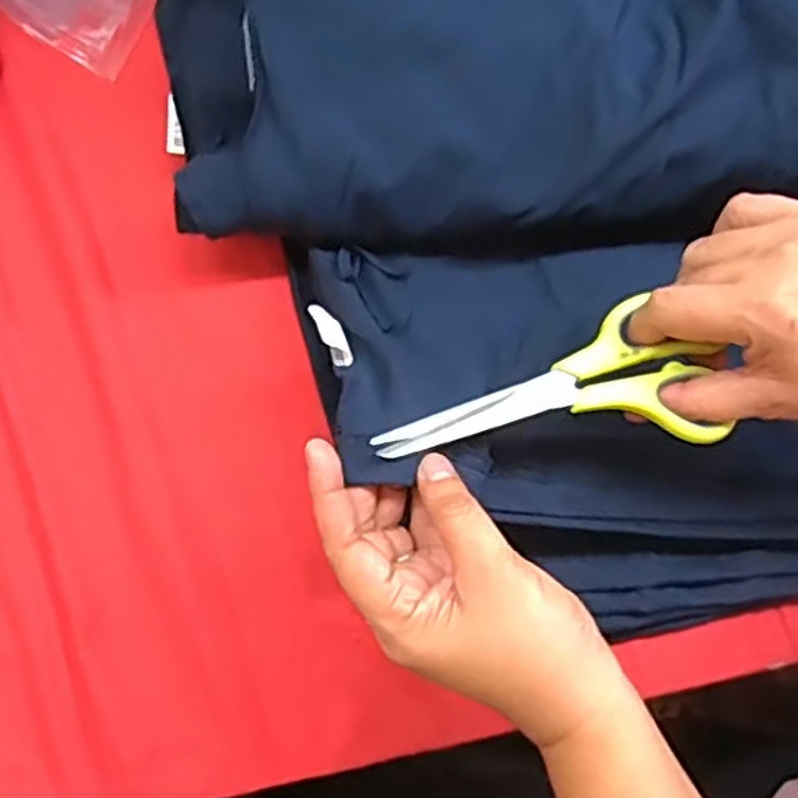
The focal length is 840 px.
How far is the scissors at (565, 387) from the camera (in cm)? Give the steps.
Edges: (369, 442), (733, 424)
True size across the view ≈ 17.1 cm
Apparent size = √((733 - 369)² + (442 - 424)²) = 364 px
Depth = focal length × true size / apparent size = 840 × 17.1 / 364 = 39.5 cm
